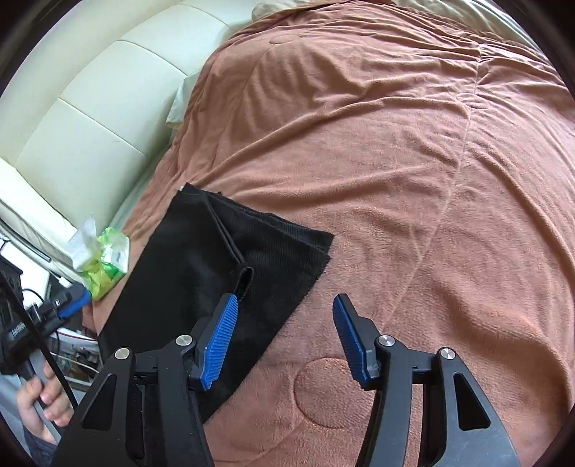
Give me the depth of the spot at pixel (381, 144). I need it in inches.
7.9 inches.

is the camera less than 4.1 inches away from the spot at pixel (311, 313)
No.

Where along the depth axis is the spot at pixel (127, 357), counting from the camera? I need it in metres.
0.061 metres.

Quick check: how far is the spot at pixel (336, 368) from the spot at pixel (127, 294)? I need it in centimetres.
29.5 centimetres.

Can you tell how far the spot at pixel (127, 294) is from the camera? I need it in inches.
10.4 inches.

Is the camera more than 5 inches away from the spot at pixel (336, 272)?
Yes.

